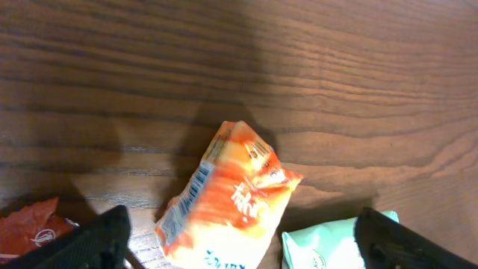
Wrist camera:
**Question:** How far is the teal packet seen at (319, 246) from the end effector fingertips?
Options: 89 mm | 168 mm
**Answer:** 89 mm

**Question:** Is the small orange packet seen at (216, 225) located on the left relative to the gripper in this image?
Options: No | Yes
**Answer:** Yes

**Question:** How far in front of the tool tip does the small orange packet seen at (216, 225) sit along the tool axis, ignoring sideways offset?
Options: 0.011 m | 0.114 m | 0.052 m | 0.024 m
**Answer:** 0.011 m

